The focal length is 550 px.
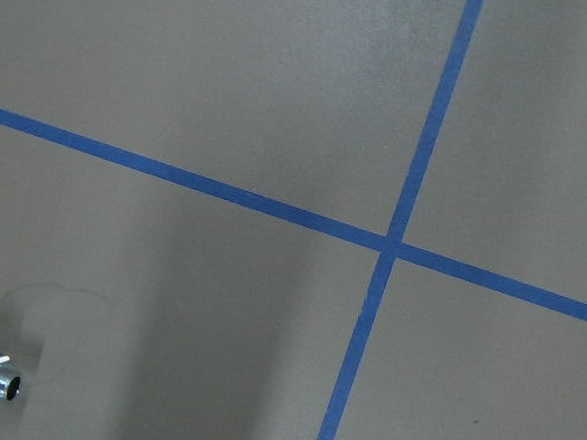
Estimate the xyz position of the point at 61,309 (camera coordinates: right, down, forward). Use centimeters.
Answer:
(-15.2, 5.9, 35.3)

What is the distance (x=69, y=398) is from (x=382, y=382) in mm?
201

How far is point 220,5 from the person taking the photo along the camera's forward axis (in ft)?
1.196

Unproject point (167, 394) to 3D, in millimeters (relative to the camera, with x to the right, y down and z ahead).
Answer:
(-81, 112, 348)

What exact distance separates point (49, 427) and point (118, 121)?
20.6 cm

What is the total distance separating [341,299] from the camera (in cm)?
35.0

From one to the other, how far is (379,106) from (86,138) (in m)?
0.194

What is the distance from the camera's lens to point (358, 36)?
36.1cm

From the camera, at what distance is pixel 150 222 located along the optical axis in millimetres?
356

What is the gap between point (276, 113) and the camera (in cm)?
35.9

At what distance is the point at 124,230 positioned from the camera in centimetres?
35.6

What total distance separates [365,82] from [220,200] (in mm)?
121

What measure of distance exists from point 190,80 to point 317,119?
88 millimetres

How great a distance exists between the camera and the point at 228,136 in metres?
0.358

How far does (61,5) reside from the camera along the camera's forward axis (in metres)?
0.367

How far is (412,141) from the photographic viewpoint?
35.5 cm

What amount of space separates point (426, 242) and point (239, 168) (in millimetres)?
128

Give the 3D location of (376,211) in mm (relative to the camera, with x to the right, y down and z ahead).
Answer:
(52, -5, 353)

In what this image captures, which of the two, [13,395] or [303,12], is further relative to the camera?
[303,12]

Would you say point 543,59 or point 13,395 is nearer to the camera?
point 13,395
